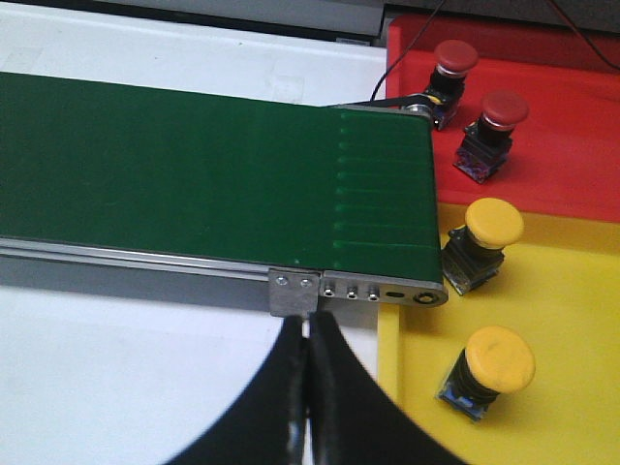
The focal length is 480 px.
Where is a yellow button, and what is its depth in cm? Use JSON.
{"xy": [500, 358], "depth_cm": 26.5}
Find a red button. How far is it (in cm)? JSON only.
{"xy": [457, 57], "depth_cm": 41.4}
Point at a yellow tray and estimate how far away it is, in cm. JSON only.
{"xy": [554, 291], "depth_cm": 37.3}
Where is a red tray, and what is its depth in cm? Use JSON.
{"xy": [560, 170], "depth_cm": 44.5}
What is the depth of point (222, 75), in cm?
50.7
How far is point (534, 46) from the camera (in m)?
0.52
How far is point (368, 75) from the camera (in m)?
0.52
